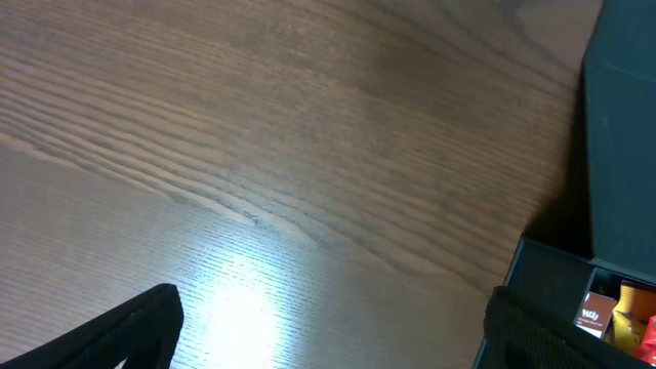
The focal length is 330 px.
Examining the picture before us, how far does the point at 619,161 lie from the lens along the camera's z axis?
0.250 metres

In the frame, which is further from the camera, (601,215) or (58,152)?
(58,152)

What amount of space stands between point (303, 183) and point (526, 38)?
0.233 meters

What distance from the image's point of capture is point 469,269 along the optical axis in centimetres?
30.2

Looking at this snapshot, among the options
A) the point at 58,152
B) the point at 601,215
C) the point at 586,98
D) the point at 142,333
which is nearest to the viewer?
the point at 142,333

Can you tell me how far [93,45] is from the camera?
0.937 ft

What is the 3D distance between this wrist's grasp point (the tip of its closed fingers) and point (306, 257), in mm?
208

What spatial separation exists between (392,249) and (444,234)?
0.161 feet

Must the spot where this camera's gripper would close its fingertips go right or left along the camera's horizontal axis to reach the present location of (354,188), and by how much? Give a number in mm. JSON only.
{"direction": "right", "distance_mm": 22}

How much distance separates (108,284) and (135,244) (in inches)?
1.81

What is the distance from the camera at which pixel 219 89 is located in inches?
11.39

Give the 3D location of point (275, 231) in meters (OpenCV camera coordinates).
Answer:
(-0.050, 0.041, 0.298)

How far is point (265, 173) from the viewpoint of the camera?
29.5cm

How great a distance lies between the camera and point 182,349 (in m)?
0.305

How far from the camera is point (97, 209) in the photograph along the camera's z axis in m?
0.295

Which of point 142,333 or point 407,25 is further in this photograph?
point 407,25

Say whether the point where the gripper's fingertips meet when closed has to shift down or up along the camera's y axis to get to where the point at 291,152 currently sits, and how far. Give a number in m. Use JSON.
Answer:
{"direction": "up", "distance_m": 0.063}

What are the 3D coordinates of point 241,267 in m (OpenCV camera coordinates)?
(-0.081, 0.074, 0.300)

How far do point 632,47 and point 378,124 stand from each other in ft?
0.760

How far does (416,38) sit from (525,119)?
0.120 metres

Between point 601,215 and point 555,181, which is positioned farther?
point 555,181

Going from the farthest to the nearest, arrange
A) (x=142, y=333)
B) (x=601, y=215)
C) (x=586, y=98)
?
(x=586, y=98)
(x=601, y=215)
(x=142, y=333)

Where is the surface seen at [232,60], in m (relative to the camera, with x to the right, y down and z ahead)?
(-0.085, -0.108, 0.288)

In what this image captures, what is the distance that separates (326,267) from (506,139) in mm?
197

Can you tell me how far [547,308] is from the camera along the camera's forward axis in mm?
251

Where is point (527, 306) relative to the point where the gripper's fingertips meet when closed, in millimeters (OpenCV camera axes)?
(47, -5, -18)

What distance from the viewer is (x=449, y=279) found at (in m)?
0.303
